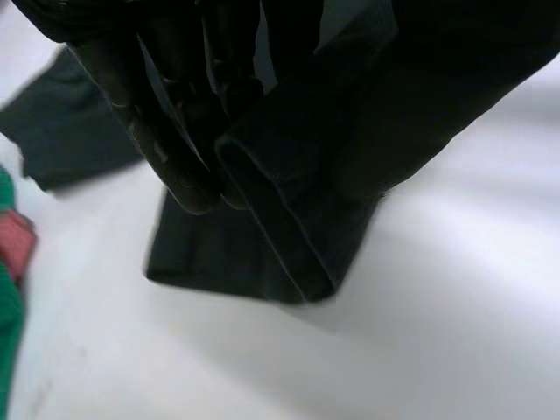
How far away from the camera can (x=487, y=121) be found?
20.9 cm

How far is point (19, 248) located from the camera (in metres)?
0.315

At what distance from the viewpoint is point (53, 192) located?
0.348 m

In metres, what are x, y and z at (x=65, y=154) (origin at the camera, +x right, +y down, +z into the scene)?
(-0.216, -0.059, 0.341)

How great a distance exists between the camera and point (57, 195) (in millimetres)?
344

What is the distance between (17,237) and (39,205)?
4.3 centimetres

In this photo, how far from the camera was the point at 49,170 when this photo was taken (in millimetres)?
335

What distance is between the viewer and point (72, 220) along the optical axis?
321mm

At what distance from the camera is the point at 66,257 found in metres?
0.306

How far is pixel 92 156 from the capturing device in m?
0.333

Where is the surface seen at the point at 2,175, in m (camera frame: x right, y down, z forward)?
(-0.310, -0.042, 0.379)

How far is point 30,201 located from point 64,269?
109mm

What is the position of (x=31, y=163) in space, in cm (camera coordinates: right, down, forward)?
(-25.1, -5.0, 34.3)

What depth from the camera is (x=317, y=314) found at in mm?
208
